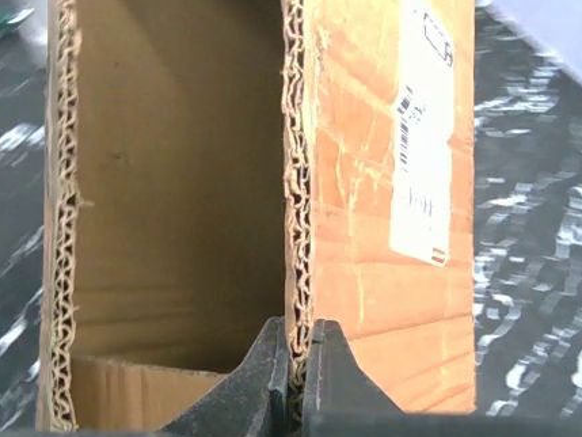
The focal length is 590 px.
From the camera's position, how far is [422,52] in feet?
0.787

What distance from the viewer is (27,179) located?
0.547 metres

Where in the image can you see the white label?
(425, 136)

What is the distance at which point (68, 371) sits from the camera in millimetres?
182

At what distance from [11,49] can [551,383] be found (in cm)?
61.5

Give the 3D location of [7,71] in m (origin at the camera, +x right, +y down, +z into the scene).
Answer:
(-0.265, -0.137, 0.583)

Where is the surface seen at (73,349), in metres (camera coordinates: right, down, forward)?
(-0.067, 0.041, 0.185)

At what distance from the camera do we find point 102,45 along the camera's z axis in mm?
206

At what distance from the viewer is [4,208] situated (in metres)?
0.533

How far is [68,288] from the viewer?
0.613ft

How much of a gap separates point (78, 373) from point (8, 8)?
53.7 centimetres

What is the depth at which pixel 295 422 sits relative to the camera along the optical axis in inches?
4.53

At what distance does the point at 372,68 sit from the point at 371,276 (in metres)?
0.069

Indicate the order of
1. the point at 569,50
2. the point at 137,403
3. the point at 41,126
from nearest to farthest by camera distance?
1. the point at 137,403
2. the point at 41,126
3. the point at 569,50

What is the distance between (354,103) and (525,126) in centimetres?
54.4

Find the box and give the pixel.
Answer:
(167, 162)

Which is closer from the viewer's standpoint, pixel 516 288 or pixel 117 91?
pixel 117 91

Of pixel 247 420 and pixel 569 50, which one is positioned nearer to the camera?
pixel 247 420

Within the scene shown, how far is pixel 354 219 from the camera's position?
179 mm
